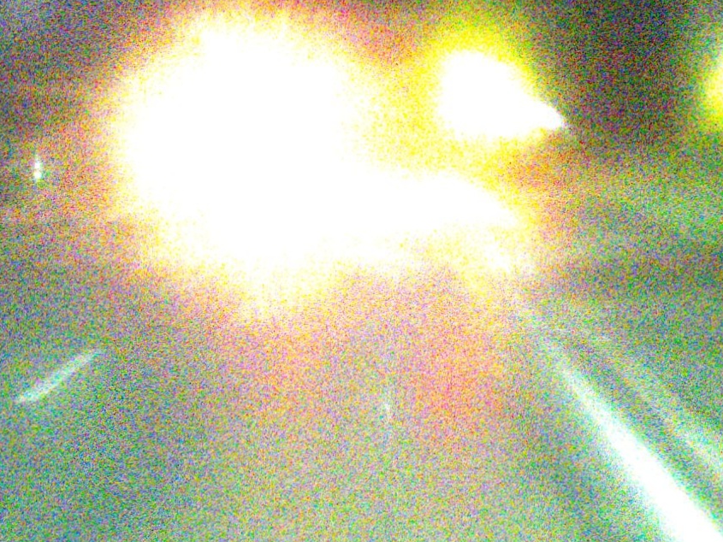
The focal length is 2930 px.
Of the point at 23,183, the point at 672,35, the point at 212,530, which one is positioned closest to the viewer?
the point at 212,530

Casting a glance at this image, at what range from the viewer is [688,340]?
36176 millimetres

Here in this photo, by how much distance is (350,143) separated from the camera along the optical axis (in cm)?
2622

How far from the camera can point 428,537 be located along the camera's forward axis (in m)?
12.2

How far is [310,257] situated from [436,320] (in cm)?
126

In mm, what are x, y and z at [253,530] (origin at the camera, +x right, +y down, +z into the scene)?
(-443, 1063, 12115)

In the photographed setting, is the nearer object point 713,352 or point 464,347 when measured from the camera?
point 464,347

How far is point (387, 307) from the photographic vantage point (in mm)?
26095

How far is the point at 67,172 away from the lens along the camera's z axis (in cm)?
5186

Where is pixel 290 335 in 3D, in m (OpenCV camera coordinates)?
(-0.64, 0.57, 26.23)

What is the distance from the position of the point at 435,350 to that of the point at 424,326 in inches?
9.7

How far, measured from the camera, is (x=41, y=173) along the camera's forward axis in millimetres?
51746

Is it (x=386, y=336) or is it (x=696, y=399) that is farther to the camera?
(x=696, y=399)

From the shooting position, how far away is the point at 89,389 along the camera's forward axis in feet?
62.8

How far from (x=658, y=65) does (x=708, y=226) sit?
2075 millimetres

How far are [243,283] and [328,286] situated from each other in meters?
0.76

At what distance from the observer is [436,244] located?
26.1m

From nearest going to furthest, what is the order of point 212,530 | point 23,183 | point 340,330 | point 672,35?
point 212,530
point 340,330
point 672,35
point 23,183

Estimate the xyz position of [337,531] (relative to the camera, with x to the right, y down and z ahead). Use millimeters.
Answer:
(-97, 1070, 12154)

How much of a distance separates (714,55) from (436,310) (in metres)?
11.1

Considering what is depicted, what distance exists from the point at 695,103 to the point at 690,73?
0.38 m

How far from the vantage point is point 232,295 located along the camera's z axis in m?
26.0

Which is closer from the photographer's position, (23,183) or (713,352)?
(713,352)
